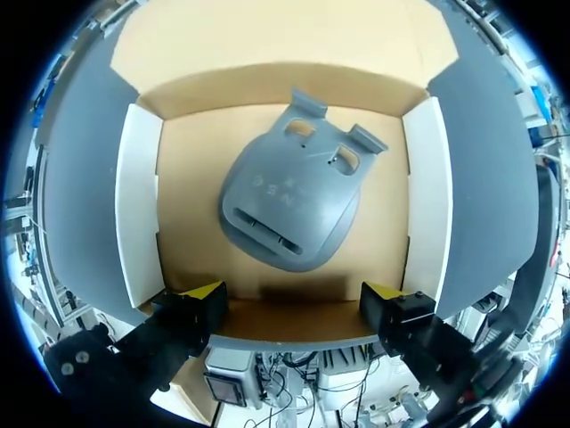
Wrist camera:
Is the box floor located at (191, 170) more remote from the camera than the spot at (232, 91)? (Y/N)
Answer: Y
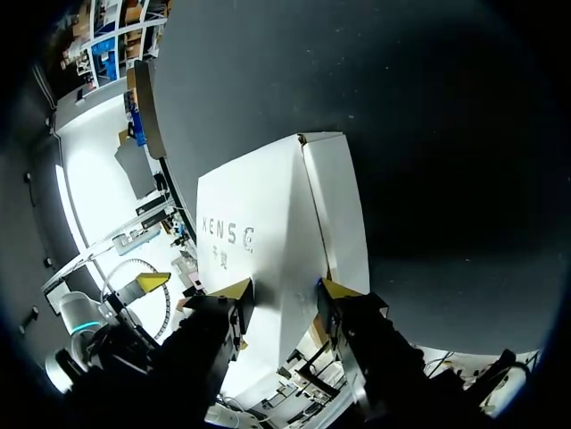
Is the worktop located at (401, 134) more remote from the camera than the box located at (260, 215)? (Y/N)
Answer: N
